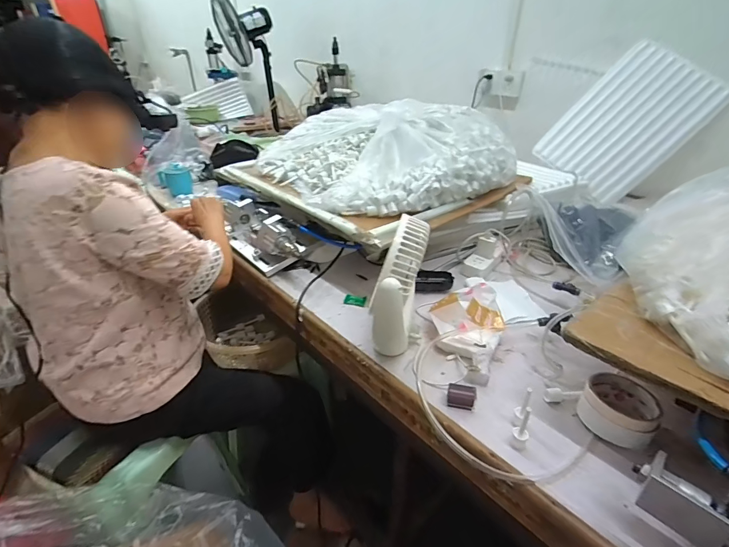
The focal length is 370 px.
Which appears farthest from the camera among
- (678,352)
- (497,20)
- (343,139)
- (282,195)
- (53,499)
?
(497,20)

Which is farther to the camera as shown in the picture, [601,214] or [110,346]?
[601,214]

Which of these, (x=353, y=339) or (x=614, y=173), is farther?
(x=614, y=173)

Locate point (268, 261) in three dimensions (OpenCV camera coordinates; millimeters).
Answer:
(-217, -27, 848)

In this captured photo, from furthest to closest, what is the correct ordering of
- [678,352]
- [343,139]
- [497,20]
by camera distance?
[497,20]
[343,139]
[678,352]

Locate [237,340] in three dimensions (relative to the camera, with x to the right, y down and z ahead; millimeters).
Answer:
(-355, 186, 1047)

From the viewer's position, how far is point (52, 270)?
1.905 ft

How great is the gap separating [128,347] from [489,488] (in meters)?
0.634

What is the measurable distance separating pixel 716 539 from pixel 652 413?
202mm

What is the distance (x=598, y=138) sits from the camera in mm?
1220

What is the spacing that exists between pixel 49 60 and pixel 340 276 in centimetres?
63.8

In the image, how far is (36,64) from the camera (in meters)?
0.597

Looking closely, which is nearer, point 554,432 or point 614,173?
point 554,432

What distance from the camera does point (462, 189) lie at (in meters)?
0.850

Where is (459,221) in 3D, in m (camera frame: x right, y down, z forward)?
(0.250, -0.136, 0.981)

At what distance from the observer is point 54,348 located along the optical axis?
2.105 feet

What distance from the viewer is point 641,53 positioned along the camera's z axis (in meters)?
1.141

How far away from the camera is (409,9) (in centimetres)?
191.2

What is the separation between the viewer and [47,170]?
55.0 cm

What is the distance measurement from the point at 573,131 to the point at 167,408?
142.3cm

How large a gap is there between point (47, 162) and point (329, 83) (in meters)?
1.581

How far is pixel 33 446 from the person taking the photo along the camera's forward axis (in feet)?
2.399

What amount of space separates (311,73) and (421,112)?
137.1cm
